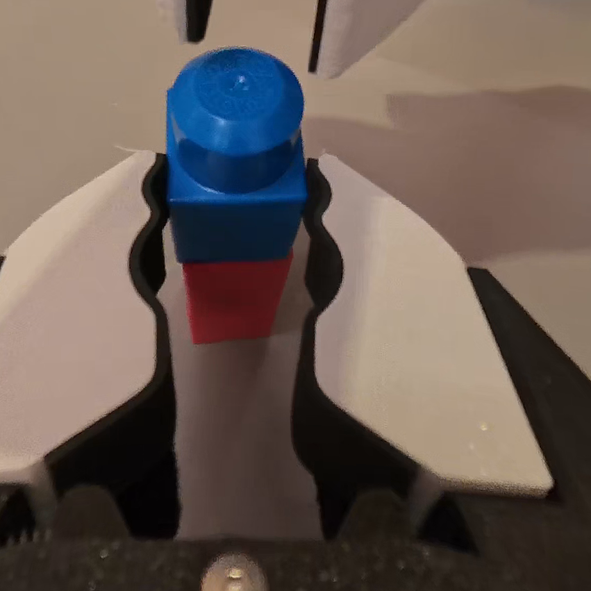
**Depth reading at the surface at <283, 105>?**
10.5 cm.

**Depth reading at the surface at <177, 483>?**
20.4 cm.

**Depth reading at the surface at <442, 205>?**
25.8 cm.

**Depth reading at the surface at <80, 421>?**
6.8 cm.

